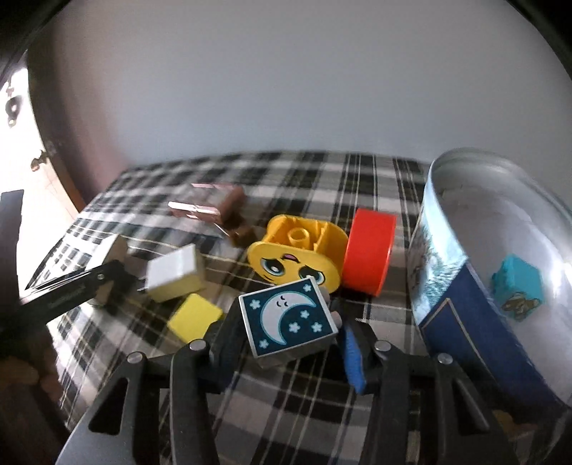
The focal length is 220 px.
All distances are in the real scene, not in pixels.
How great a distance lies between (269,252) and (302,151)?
0.246 metres

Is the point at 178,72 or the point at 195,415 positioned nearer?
the point at 195,415

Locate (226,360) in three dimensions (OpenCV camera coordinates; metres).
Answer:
(-0.024, 0.044, 0.074)

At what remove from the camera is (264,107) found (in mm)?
295

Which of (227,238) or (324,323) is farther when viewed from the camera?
(227,238)

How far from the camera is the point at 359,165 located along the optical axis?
0.913 feet

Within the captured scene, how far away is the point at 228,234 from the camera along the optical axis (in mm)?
194

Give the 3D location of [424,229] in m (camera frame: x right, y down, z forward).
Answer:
(0.082, -0.010, 0.113)

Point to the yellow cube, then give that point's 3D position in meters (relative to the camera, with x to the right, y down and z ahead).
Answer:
(195, 317), at (-0.056, 0.043, 0.121)

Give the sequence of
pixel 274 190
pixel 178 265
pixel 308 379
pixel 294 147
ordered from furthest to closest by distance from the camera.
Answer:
pixel 294 147
pixel 274 190
pixel 178 265
pixel 308 379

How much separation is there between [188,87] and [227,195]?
0.281 meters

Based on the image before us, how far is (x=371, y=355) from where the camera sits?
0.071m

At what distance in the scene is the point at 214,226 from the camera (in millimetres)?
222

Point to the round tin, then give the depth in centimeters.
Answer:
(443, 322), 8.9 centimeters

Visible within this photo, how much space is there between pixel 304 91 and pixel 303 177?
0.137 m

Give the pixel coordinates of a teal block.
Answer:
(518, 283)

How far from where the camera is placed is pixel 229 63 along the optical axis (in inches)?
9.75

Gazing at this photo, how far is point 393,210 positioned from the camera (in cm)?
20.5

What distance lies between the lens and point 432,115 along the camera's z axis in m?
0.219

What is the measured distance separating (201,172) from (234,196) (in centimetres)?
17.7

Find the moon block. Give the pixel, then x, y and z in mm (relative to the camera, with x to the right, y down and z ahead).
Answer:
(288, 317), at (0, 32, 94)
